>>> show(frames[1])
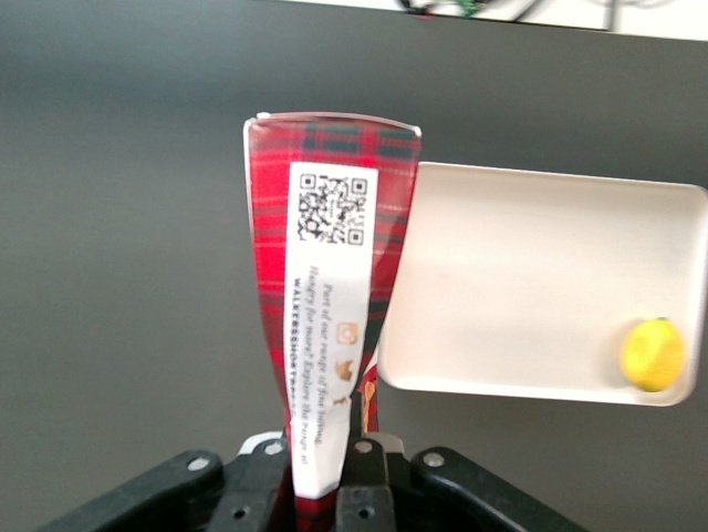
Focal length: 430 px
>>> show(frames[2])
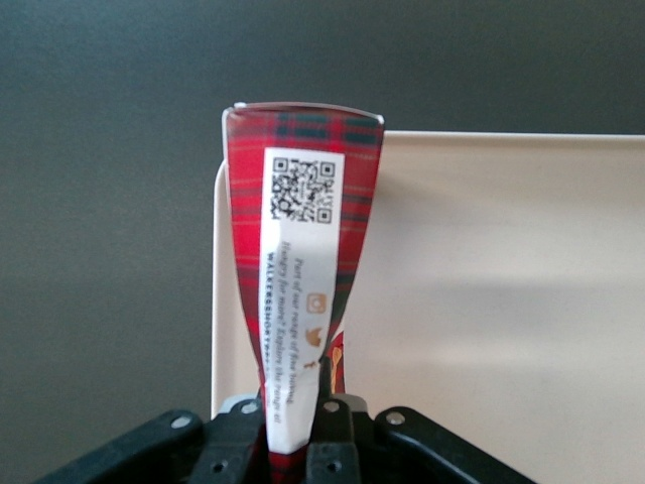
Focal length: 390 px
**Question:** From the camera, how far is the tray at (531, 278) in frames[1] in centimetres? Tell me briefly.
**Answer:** It's about 50.8cm away.

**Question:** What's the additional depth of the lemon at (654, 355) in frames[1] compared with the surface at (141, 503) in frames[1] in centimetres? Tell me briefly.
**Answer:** 38.1cm more distance.

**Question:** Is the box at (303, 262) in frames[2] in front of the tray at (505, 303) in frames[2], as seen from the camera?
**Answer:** Yes

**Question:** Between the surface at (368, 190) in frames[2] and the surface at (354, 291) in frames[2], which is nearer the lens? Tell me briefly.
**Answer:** The surface at (368, 190) in frames[2] is in front.

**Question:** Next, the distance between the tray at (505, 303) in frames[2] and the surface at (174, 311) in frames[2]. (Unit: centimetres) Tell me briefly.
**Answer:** I'd say 19.0cm.

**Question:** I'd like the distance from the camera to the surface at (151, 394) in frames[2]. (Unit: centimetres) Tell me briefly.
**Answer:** It's roughly 22.5cm from the lens.

